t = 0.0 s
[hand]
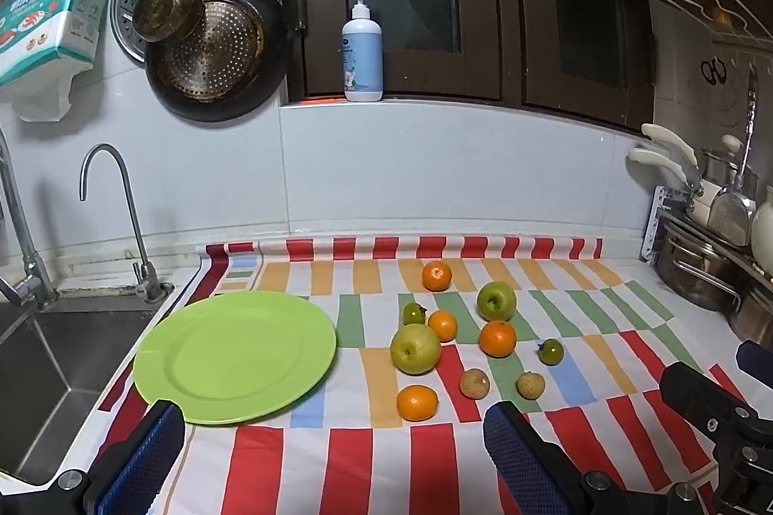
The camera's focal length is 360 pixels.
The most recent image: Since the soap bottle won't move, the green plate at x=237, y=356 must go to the right in the image to meet it.
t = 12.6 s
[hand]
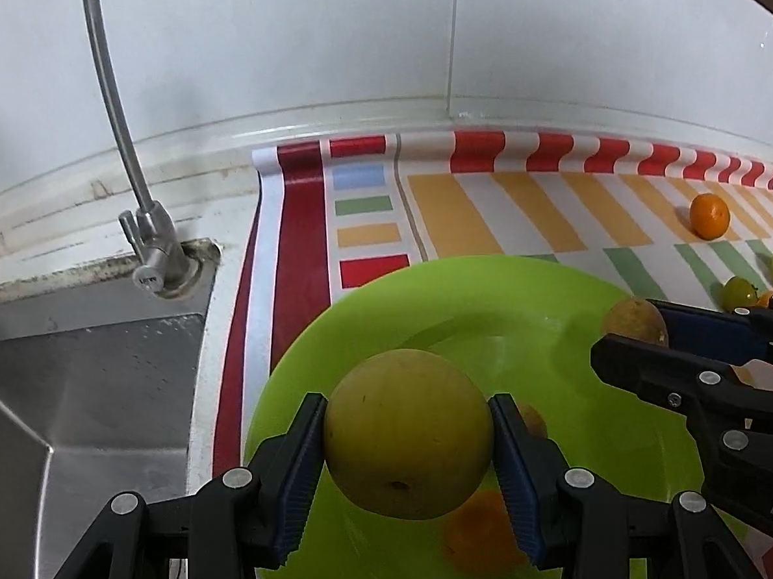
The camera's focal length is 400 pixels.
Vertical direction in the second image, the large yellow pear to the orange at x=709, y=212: up.
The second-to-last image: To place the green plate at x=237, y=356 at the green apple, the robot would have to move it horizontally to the right in the image.
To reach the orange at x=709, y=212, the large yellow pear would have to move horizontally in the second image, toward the right.
